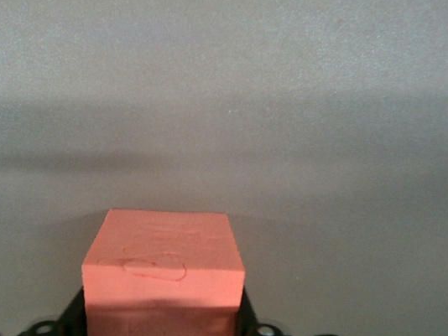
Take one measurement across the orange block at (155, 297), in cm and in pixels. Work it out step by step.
Physical size ≈ 6.0 cm
Opposite edges: (85, 297), (240, 297)
Size in the image = 240 − 85 = 155 px
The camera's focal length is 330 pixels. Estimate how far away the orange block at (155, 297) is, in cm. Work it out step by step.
Distance from the camera = focal length × physical size ÷ size in the image = 330 × 6.0 ÷ 155 = 12.8 cm
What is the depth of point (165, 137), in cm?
15.9
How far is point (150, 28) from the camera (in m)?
0.145
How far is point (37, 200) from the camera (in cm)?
16.8
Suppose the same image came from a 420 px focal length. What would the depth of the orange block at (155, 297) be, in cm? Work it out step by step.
Distance from the camera = focal length × physical size ÷ size in the image = 420 × 6.0 ÷ 155 = 16.3 cm
